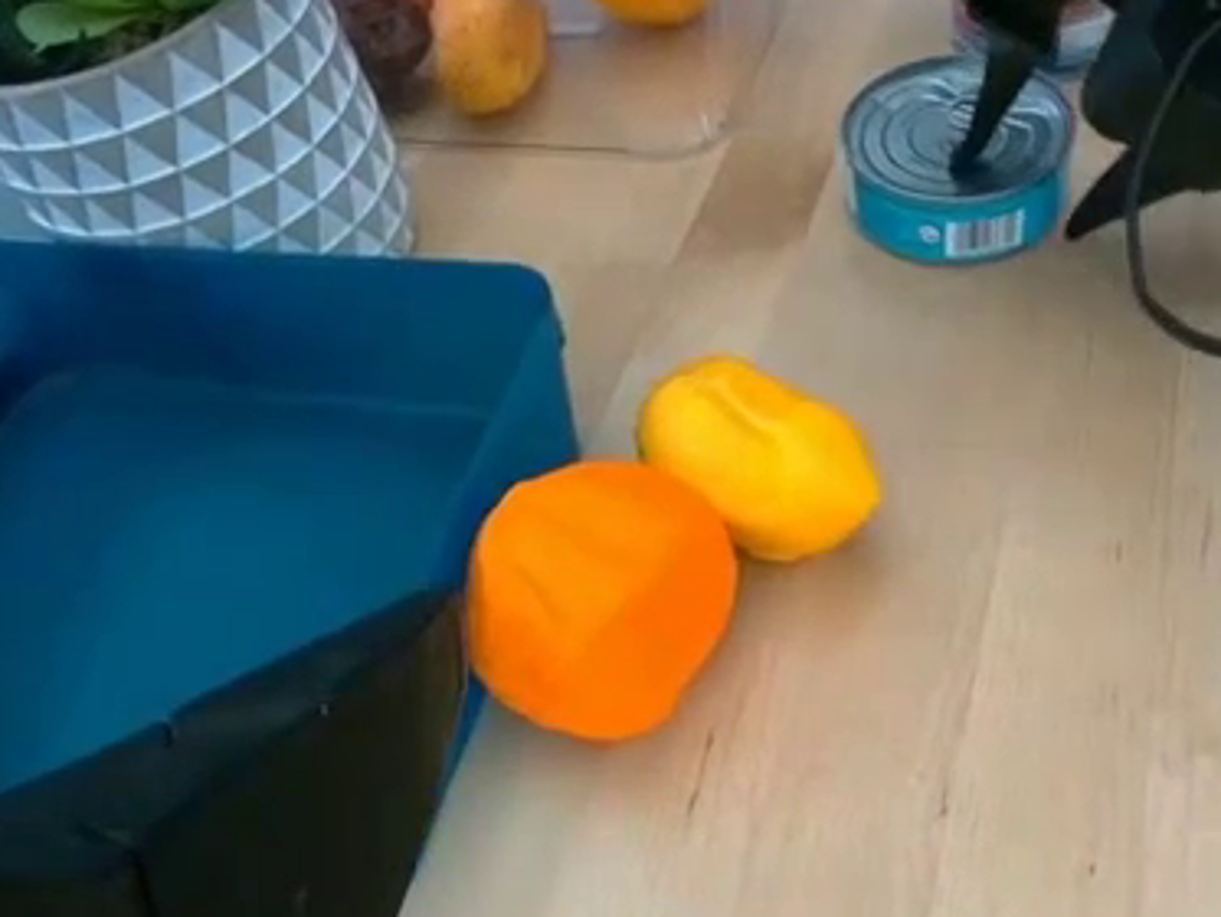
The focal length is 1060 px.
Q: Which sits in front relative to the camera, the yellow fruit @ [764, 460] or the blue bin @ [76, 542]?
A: yellow fruit
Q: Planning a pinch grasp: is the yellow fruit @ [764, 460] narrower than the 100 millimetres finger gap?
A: yes
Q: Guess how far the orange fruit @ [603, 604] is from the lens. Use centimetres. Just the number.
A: 27.4
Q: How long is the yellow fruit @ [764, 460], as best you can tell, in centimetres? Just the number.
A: 7.6
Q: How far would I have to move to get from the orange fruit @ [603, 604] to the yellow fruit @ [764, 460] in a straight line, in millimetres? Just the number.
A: 68
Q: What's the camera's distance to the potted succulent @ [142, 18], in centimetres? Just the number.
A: 35.3
